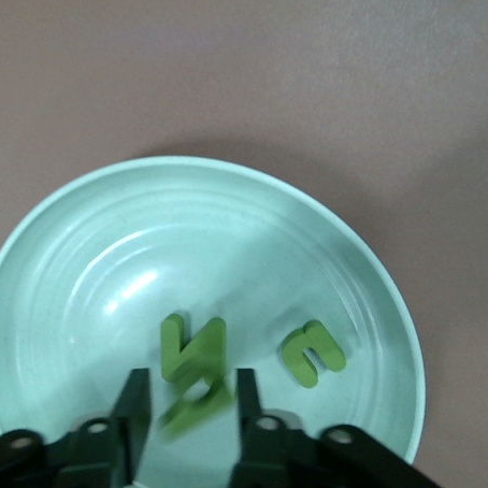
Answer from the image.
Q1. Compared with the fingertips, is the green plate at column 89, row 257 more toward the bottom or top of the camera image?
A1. top

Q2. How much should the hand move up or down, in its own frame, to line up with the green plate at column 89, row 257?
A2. 4.6 centimeters up

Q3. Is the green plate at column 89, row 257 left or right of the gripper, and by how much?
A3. 5.1 centimeters left

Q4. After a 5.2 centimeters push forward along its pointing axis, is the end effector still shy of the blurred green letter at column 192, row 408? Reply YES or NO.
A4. NO

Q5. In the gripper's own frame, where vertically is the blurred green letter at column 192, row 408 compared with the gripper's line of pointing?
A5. 2.4 centimeters down

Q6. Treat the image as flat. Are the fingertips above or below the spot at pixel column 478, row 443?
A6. above

